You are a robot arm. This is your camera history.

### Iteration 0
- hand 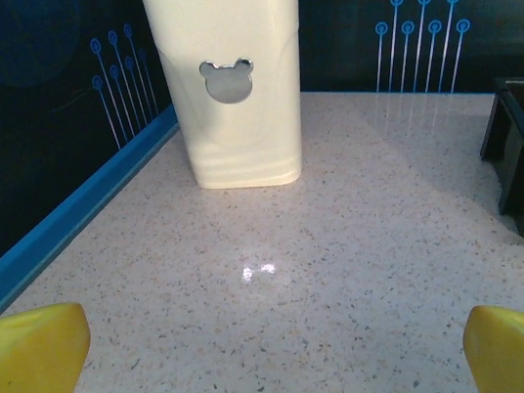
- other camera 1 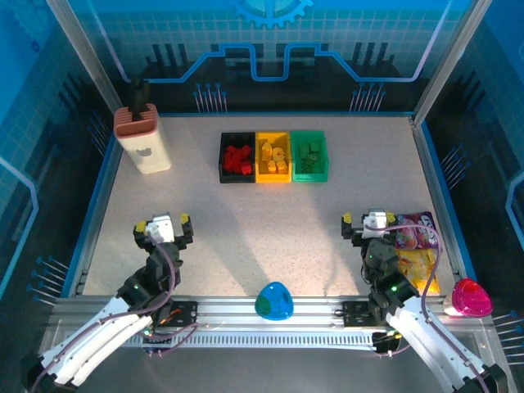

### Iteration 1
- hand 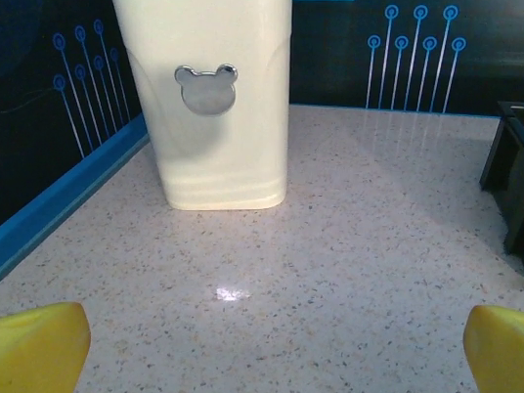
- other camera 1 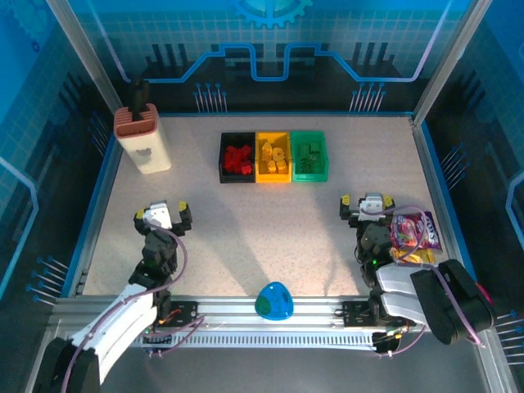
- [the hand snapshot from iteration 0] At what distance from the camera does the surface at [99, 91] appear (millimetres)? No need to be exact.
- 484 mm.
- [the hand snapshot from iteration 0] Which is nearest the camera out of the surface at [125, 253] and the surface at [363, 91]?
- The surface at [125, 253].
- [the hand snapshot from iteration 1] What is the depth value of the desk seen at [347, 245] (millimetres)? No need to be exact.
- 315 mm.
